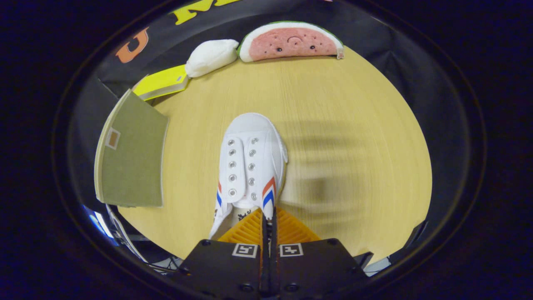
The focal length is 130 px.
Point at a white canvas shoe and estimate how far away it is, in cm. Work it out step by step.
Location: (254, 158)
Edges: (219, 174), (282, 182)
Size in pixels = sqrt((282 - 219)^2 + (182 - 174)^2) = 64 px
True size ≈ 7.3 cm
Depth = focal length * true size / size in pixels = 130 * 7.3 / 64 = 14.8 cm
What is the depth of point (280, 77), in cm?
26.2
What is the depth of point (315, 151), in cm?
18.8
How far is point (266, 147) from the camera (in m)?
0.152
